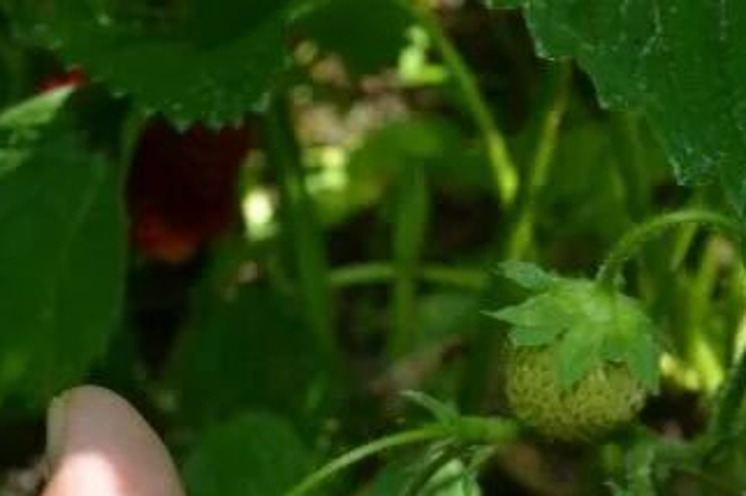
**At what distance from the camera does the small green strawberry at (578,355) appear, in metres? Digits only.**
0.37

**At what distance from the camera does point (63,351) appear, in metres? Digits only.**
0.48

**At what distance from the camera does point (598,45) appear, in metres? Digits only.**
0.37

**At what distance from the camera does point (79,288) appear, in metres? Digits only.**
0.48

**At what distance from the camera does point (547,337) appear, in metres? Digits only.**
0.38

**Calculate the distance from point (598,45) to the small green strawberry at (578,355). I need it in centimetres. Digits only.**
4

